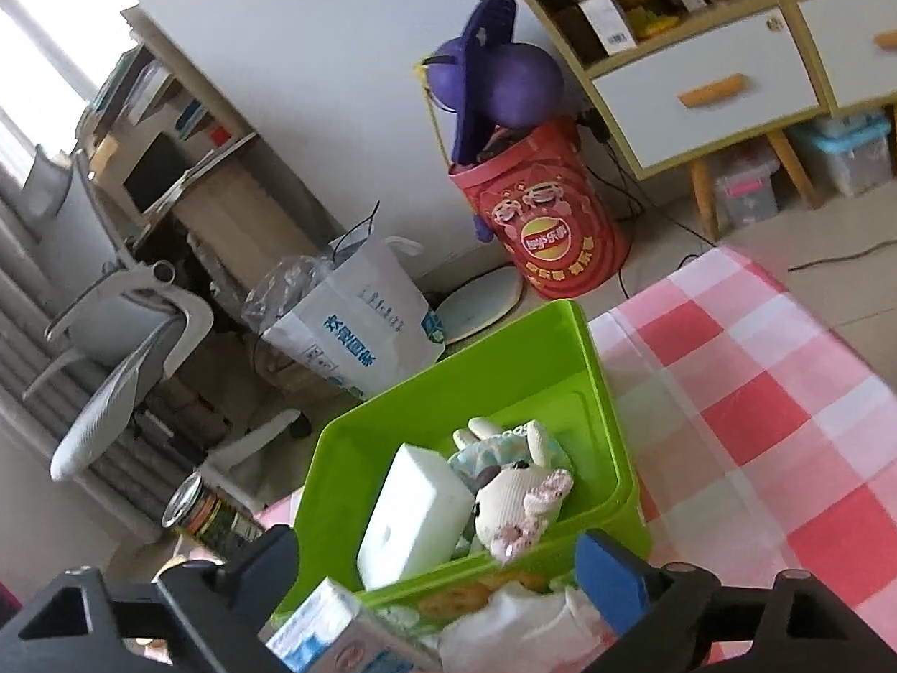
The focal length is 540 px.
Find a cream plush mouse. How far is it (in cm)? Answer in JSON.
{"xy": [501, 501], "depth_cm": 26.8}
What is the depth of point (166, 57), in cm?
104.2
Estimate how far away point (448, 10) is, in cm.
86.6
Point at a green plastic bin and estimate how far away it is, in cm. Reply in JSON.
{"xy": [537, 368], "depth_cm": 41.5}
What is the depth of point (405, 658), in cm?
24.9
